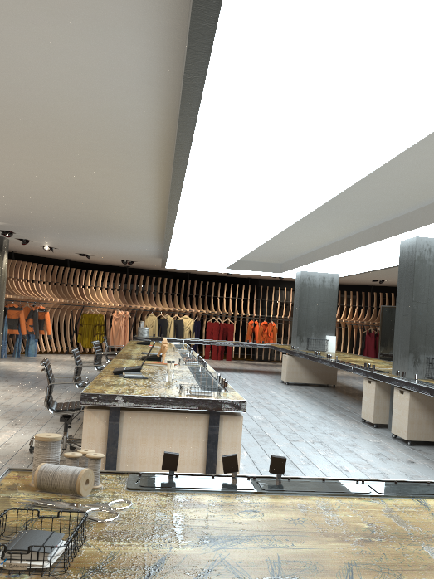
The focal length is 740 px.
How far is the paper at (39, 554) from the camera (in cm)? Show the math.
Edges: (4, 551), (66, 551)
Physical size ≈ 14.4 cm
Size in pixels = 66 - 4 = 62 px
Depth = focal length * physical size / size in pixels = 740 * 14.4 / 62 = 171.9 cm
